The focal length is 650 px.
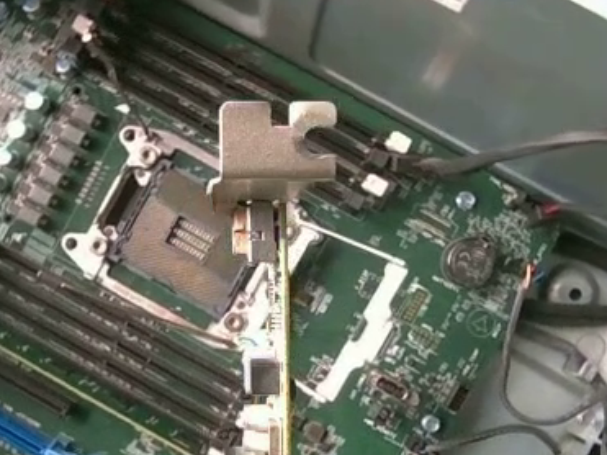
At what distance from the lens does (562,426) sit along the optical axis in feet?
1.014

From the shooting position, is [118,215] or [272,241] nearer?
[272,241]

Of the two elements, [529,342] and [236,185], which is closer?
[236,185]

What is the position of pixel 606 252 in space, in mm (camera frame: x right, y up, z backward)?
(140, -13, -319)

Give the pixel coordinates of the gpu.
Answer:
(283, 391)

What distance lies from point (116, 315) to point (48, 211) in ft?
0.189

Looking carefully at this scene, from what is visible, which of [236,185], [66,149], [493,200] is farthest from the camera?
[493,200]

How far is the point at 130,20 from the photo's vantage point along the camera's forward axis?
0.967 feet

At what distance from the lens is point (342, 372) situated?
0.241 metres

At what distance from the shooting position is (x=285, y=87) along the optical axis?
0.971 feet

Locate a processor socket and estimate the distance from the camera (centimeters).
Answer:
[174, 228], 28.8 centimeters

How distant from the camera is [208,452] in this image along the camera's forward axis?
269 mm

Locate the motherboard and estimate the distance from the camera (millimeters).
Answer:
(386,326), 236 millimeters

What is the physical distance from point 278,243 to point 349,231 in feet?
0.514

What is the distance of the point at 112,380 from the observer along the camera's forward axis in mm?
279

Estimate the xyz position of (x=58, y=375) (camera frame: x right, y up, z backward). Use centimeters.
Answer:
(-11.1, -6.6, -27.5)

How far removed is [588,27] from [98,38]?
20.1 centimetres

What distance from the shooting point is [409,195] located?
300 millimetres

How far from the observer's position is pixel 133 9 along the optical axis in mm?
295

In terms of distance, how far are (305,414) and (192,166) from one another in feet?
0.406
